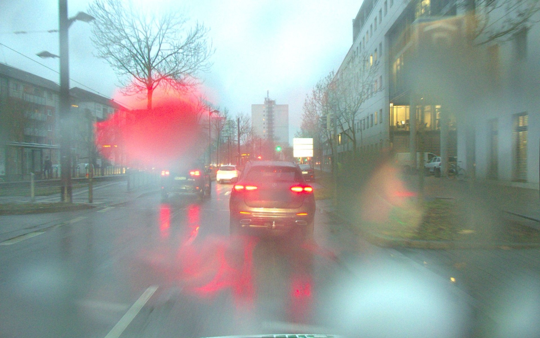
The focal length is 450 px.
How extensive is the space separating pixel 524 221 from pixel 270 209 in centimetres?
578

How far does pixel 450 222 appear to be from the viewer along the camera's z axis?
400 inches

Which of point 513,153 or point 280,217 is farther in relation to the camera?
point 513,153

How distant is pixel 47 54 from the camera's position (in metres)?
15.0

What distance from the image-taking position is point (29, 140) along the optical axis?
251 ft

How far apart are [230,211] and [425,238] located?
391 cm

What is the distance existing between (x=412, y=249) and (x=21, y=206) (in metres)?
11.6

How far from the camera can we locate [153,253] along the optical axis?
7858 mm

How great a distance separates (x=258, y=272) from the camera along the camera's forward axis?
882 cm

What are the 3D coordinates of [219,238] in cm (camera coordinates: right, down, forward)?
(-106, 133, 881)

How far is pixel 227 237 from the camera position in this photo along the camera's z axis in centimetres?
875

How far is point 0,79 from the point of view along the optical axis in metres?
67.5

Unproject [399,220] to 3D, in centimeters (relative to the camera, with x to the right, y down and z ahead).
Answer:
(306, 126, 1109)

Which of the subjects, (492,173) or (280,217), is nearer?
(280,217)

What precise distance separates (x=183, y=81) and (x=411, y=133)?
2365 cm

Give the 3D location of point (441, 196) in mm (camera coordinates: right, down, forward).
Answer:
(5328, 918, 14435)

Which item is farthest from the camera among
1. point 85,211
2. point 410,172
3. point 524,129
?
point 410,172

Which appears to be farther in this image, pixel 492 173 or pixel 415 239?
pixel 492 173

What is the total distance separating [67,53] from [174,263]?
10908mm

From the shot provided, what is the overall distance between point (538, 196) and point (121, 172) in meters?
45.3

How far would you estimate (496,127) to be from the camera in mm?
23542

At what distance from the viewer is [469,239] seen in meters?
8.48

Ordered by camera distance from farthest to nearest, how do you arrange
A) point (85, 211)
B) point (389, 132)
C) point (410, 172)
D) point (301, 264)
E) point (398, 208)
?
point (389, 132) → point (410, 172) → point (85, 211) → point (398, 208) → point (301, 264)
